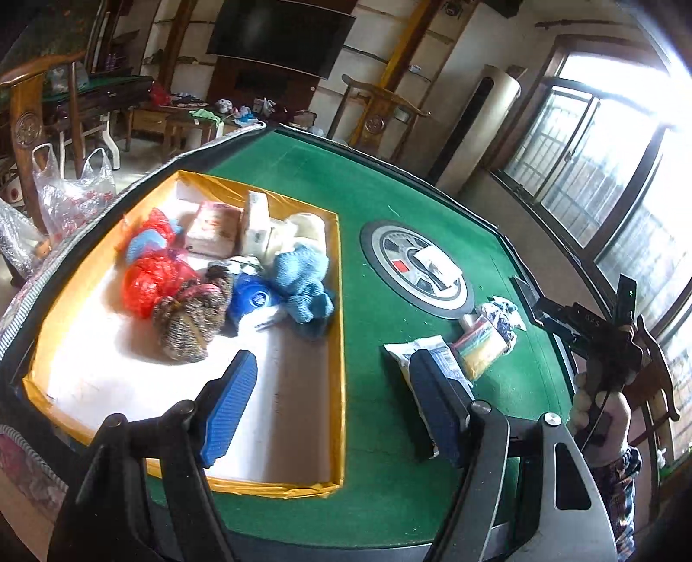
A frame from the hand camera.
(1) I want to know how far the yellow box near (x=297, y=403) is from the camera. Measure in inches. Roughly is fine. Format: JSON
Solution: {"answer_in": 7}
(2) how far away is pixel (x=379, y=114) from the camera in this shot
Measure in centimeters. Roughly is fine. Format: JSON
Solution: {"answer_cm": 106}
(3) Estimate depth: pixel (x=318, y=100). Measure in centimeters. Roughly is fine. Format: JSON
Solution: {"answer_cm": 202}
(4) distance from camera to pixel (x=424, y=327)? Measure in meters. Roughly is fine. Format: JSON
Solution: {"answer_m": 0.31}
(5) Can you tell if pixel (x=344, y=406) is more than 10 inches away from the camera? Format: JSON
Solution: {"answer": false}
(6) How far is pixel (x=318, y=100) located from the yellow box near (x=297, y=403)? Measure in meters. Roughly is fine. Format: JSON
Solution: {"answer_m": 2.55}
